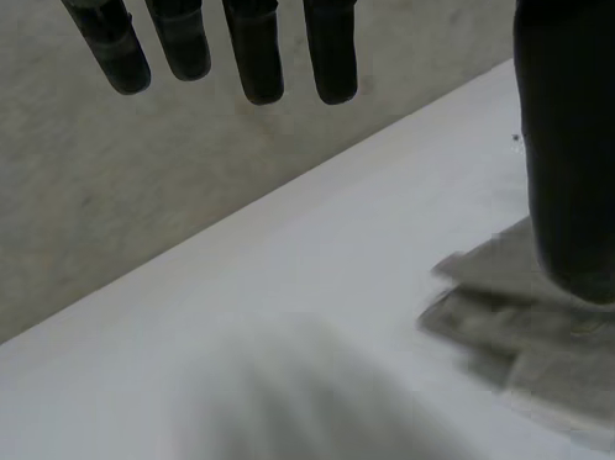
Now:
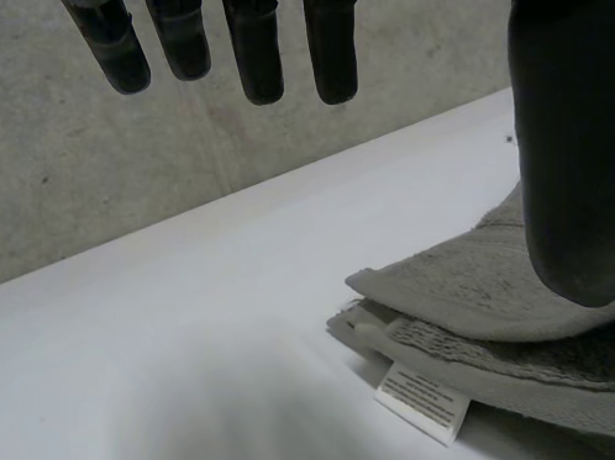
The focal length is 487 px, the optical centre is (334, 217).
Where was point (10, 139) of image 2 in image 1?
[46, 166]
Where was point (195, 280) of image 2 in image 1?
[259, 287]
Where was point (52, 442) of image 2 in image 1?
out of view
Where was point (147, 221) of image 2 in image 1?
[191, 230]
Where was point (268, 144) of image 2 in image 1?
[301, 136]
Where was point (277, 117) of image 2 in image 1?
[307, 108]
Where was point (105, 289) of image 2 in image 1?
[165, 306]
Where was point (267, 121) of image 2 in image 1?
[297, 113]
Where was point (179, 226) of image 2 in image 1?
[225, 231]
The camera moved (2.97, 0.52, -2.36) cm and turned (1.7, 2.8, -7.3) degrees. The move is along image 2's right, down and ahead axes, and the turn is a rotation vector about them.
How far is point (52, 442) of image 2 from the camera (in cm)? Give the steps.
Same point in image 1: out of view, so can't triangulate
Depth: about 24.5 cm
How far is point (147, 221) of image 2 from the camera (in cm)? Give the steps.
Same point in image 1: (191, 230)
Lens distortion: small
Without the rotation = (191, 230) rotated by (-1.7, -2.8, 7.3) degrees = (163, 225)
Disparity in x = 163 - 147 = 16 px
Pixels from centre = 163 - 334 = -171 px
Depth = (focal length * move right - pixels from centre * move ahead) / disparity = (487 * 2.97 - (-171) * (-2.36)) / 16 = (1446.39 - 403.56) / 16 = 1042.83 / 16 = 65.2 cm
